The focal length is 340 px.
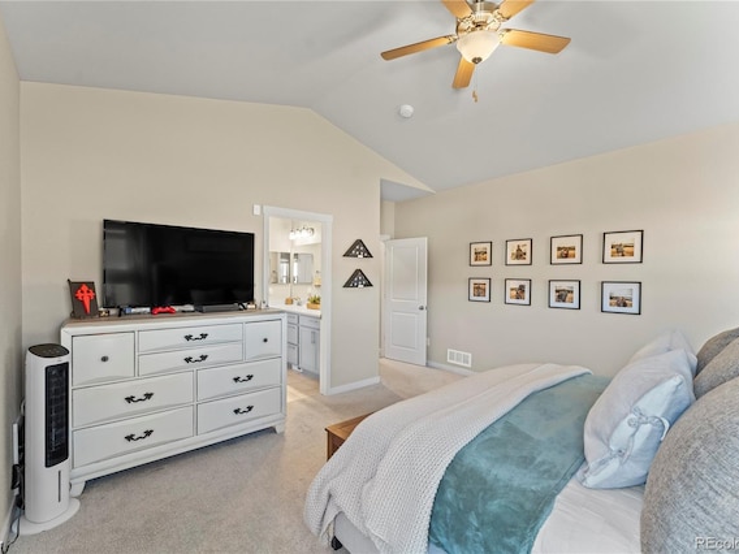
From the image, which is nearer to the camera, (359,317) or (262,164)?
(262,164)

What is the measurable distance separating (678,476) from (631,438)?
30 cm

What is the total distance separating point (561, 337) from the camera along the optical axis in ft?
13.0

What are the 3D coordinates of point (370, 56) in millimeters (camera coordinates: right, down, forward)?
(4, -1789, 2793)

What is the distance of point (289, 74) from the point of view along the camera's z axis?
116 inches

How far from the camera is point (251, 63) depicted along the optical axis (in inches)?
105

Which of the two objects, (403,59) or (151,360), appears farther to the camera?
(403,59)

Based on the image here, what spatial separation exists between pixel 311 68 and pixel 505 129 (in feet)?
6.64

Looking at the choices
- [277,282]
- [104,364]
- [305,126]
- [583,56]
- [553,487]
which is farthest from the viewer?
[277,282]

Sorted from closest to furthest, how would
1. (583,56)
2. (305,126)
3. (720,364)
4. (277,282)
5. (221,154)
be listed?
(720,364), (583,56), (221,154), (305,126), (277,282)

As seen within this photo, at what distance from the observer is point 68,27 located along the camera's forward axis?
1968 millimetres

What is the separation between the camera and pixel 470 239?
4.79 metres

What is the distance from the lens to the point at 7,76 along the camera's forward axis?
6.24 ft

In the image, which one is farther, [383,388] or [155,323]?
[383,388]

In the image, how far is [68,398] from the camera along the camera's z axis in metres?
1.97

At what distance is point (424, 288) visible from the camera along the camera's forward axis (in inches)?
205

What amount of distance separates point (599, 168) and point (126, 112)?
176 inches

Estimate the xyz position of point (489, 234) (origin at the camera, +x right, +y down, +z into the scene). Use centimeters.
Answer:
(158, -56, 457)

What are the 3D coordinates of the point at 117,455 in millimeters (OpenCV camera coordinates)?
(-1624, 1153, 2190)

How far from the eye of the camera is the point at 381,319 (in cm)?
586

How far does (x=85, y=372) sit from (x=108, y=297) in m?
0.62

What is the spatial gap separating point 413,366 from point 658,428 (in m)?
4.24

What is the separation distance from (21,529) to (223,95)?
3.28 meters
